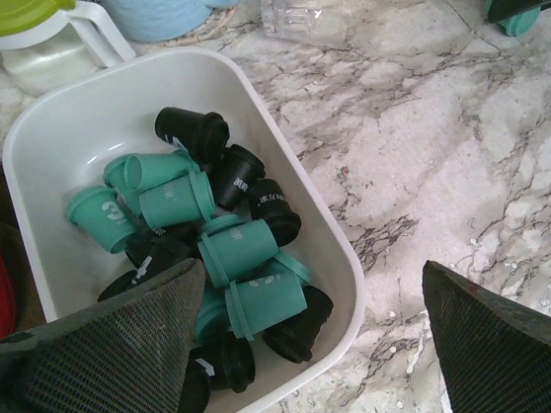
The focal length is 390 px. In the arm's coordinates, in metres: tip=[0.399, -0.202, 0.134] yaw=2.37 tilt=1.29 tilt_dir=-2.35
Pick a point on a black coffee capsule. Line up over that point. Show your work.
Black coffee capsule: at (292, 336)
Spot straight below the gripper: (300, 308)
Offset right in the image ≈ -0.004 m
Offset up in the image ≈ -0.015 m
Image right, in the arm's axes = (cos(yaw), sin(yaw)) = (cos(2.37), sin(2.37)) = (-0.717, 0.697)
Image up, in the arm's axes = (-sin(yaw), cos(yaw)) = (-0.697, -0.717)
Move = offset right × image right + offset up × image up = -0.004 × (-0.717, 0.697) + (-0.015) × (-0.697, -0.717) = (0.013, 0.008) m
New position = tip + move = (0.399, -0.202) + (0.013, 0.008) = (0.412, -0.194) m
Distance to move = √(0.013² + 0.008²) = 0.015 m
Lined up to begin with (within 0.02 m)? 0.015 < 0.02, so yes
